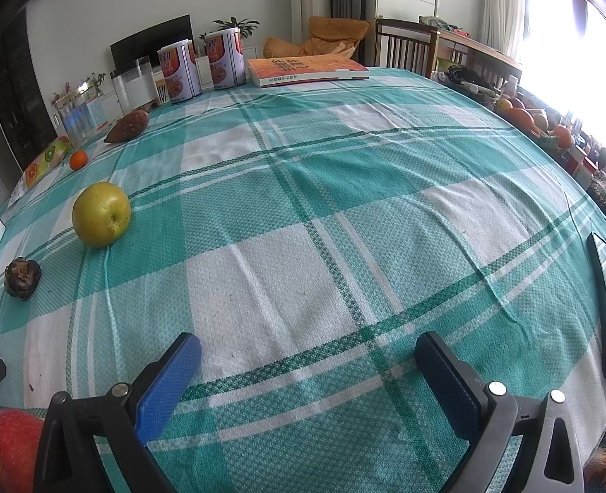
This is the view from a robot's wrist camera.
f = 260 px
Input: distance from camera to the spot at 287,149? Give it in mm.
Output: About 218 mm
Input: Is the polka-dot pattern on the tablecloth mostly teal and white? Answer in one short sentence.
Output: The tablecloth is teal and white, but its pattern is checked rather than polka-dot.
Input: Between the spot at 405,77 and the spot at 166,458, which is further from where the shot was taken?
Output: The spot at 405,77
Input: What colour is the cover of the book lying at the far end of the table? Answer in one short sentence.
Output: The book's cover is orange.
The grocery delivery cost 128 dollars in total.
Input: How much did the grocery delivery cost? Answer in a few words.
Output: 128 dollars
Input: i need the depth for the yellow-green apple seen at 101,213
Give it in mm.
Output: About 135 mm
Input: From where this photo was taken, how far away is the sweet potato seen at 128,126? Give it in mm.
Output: About 275 mm
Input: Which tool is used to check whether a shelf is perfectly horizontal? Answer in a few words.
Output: A spirit level
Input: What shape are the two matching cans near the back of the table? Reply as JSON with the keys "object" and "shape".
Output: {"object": "cans", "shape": "cylindrical"}
